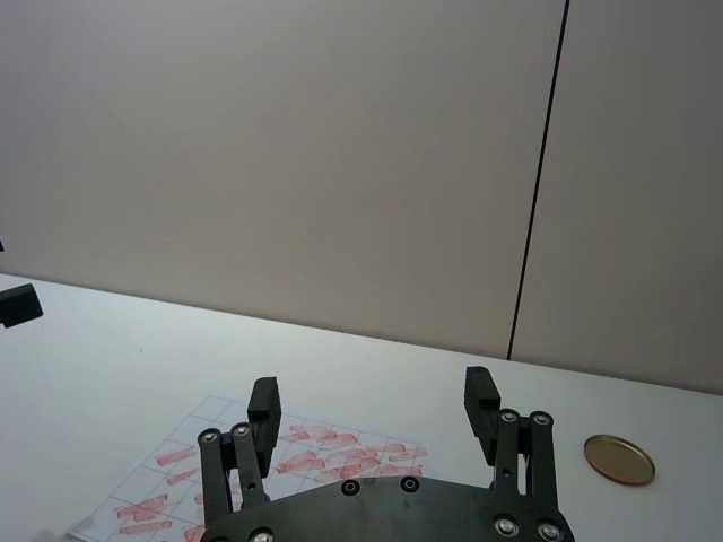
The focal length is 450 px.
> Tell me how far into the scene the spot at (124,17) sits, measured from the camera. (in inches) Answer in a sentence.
The spot at (124,17) sits 23.7 in from the camera.
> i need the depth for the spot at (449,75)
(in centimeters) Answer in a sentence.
From where the picture was taken, the spot at (449,75) is about 51.6 cm away.
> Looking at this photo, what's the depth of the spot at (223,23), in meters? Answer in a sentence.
From where the picture was taken, the spot at (223,23) is about 0.568 m away.
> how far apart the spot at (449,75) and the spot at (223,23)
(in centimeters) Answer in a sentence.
The actual distance between the spot at (449,75) and the spot at (223,23) is close to 29.9 cm.
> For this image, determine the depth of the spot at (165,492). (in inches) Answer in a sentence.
Seen from the camera, the spot at (165,492) lies at a depth of 16.7 in.
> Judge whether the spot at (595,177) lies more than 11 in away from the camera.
Yes.
